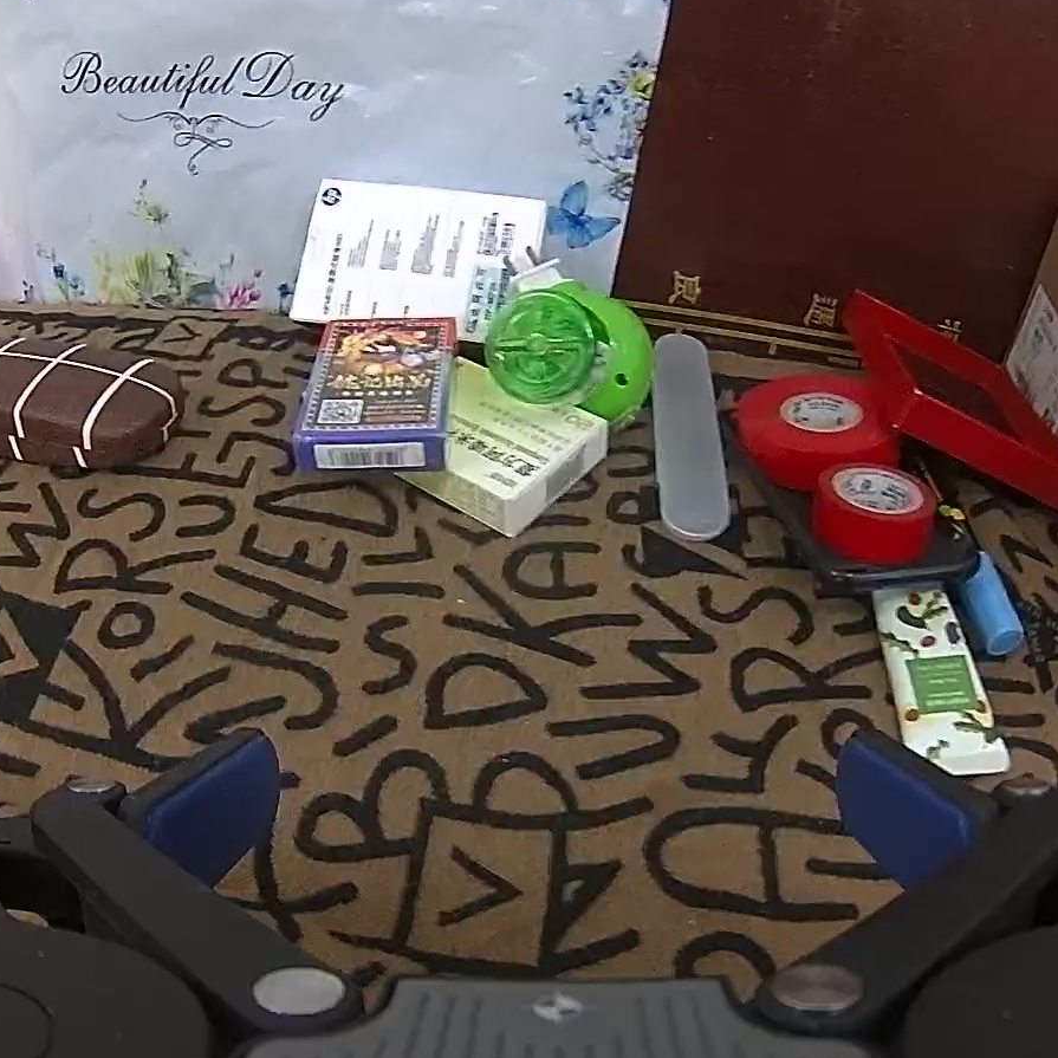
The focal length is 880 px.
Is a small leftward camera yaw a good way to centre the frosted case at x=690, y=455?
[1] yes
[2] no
2
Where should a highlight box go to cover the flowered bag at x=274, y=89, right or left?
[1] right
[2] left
2
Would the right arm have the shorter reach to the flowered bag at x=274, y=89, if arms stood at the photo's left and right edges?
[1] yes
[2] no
2
